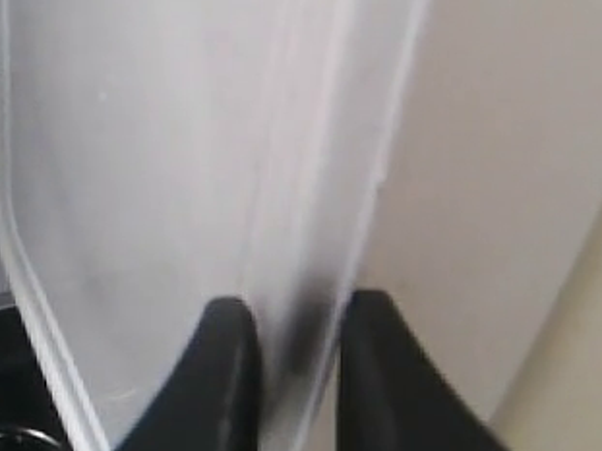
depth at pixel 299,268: 11.4 cm
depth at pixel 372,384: 9.5 cm
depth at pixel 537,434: 18.0 cm
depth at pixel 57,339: 21.5 cm
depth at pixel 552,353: 17.3 cm
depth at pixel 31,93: 20.0 cm
